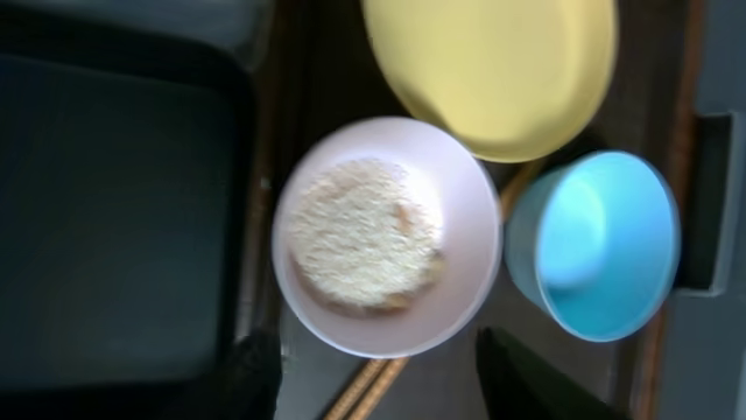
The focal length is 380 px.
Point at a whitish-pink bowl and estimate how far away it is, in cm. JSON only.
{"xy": [454, 291], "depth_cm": 21.6}
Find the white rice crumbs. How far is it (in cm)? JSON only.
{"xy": [363, 231], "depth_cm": 21.7}
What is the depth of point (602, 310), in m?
0.263
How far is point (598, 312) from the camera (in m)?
0.263
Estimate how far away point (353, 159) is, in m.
0.209
